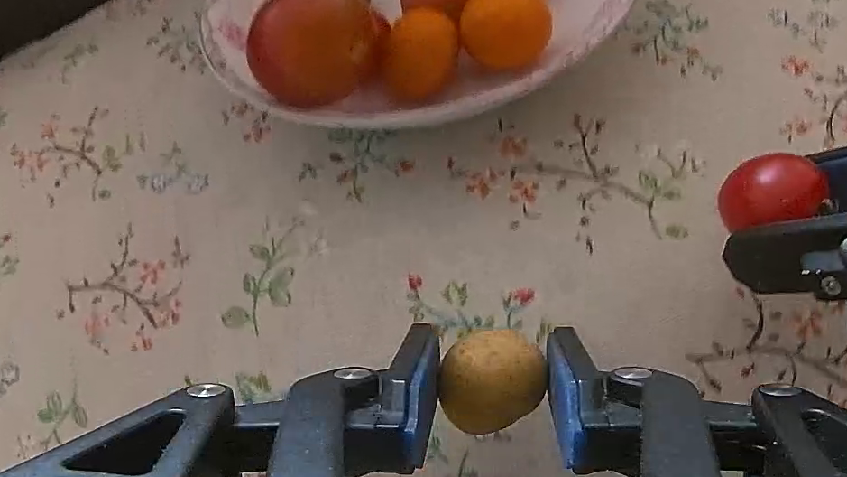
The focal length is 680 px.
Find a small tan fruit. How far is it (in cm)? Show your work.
Position in the image: (492, 382)
Endpoints: (491, 328), (494, 433)
Size in pixels = √((494 − 491)² + (433 − 328)²) = 105 px
Real size ≈ 2.3 cm
Distance from the camera = focal length × real size / size in pixels = 680 × 2.3 / 105 = 14.9 cm
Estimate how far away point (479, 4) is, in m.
0.232
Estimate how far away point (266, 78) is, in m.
0.205
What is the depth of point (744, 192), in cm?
17.0
